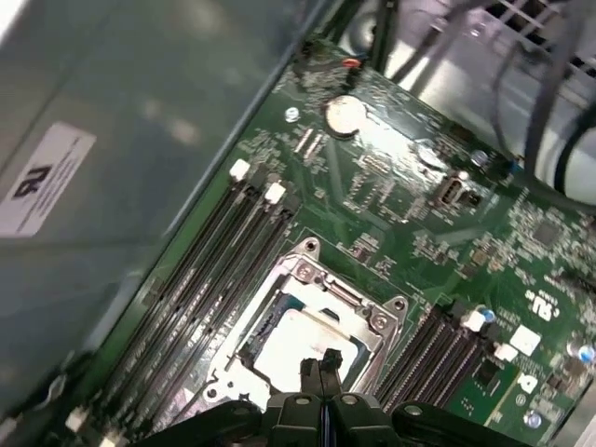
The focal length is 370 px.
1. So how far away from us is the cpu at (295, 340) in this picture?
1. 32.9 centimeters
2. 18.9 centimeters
2
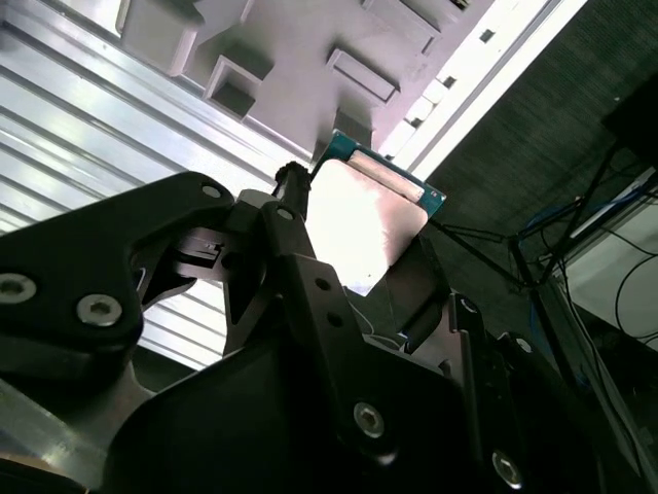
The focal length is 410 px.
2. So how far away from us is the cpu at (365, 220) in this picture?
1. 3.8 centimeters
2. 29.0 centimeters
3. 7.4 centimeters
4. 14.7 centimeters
4
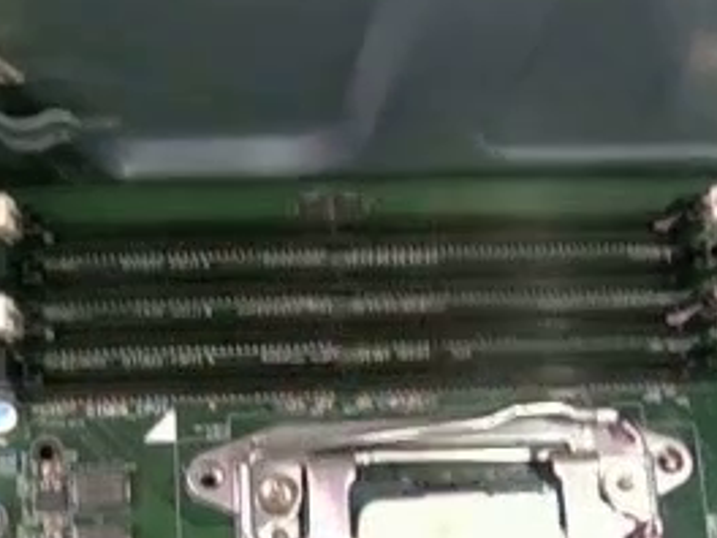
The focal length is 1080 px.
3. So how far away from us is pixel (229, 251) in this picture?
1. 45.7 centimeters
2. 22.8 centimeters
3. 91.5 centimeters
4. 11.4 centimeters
2
